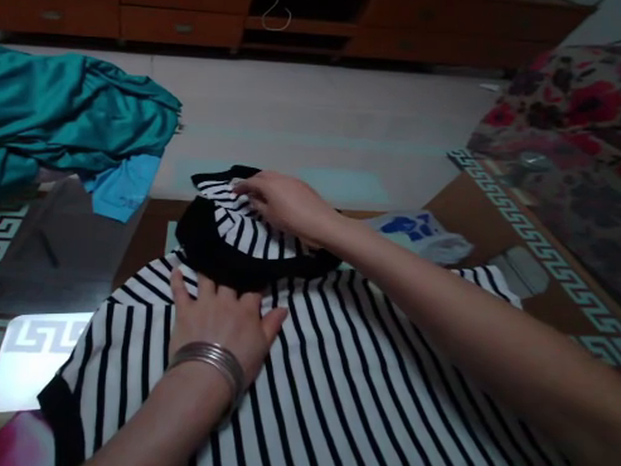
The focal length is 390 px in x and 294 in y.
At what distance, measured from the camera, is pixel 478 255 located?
905 mm

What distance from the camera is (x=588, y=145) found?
41.29 inches

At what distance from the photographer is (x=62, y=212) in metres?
0.734

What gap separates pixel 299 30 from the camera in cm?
152.1

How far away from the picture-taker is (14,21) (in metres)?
1.147

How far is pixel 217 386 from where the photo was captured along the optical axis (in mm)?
323

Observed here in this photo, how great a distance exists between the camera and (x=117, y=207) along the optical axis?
428 mm

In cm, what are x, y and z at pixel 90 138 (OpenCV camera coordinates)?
(-26.3, -14.6, 41.4)

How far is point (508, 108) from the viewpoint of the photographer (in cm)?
125.1

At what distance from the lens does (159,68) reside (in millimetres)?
1362

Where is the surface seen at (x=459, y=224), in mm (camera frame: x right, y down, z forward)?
(292, -37, 921)

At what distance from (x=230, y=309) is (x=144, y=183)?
0.236 meters

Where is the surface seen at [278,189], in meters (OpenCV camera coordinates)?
(-0.031, -0.057, 0.385)
